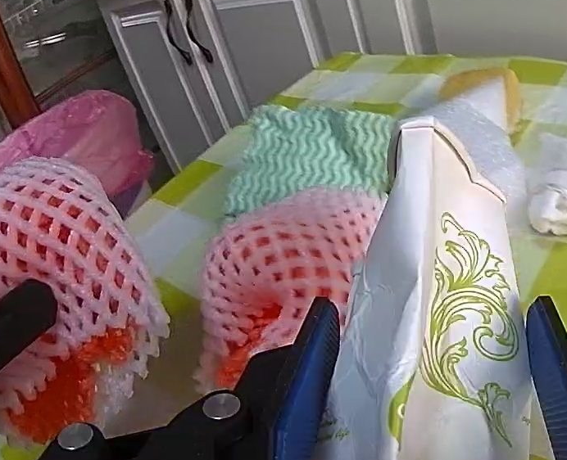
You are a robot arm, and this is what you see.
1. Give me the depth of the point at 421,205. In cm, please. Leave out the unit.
10.1
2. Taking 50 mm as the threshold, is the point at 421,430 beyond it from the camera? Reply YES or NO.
YES
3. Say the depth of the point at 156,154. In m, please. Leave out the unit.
1.461
